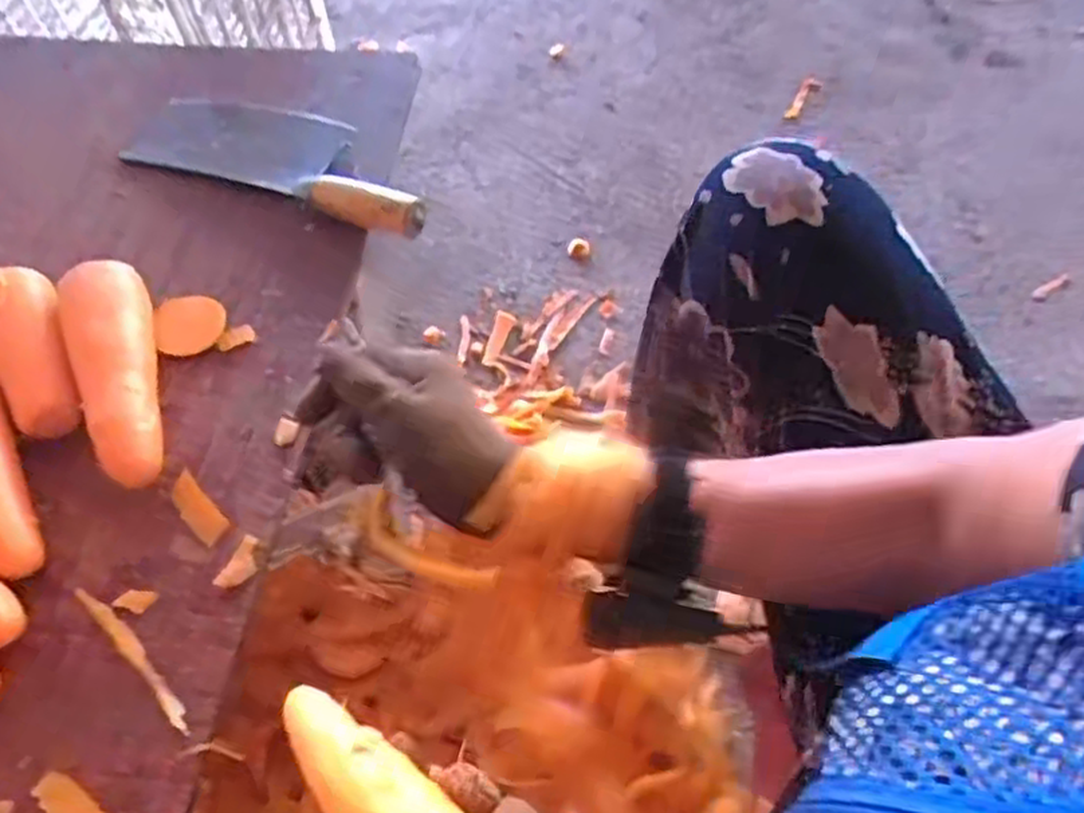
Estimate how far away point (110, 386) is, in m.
0.481
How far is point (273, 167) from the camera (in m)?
0.618
